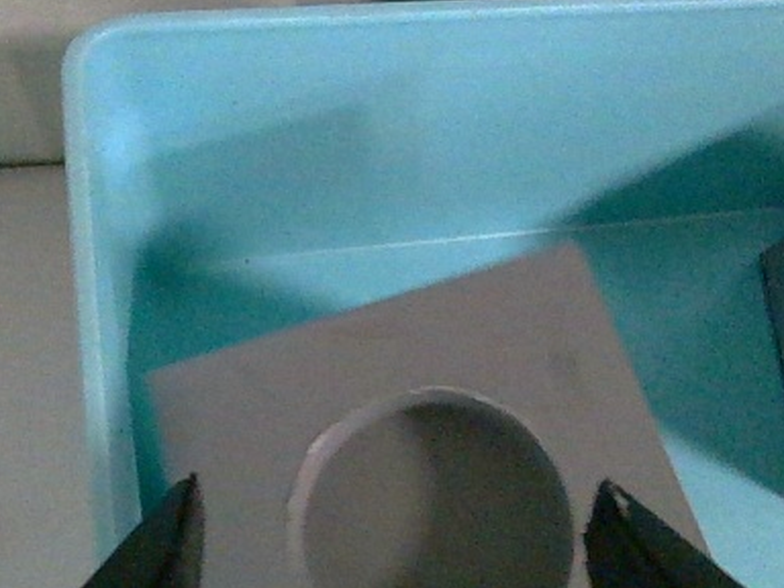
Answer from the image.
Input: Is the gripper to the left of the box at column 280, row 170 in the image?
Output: no
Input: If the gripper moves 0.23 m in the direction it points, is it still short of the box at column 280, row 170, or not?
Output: no
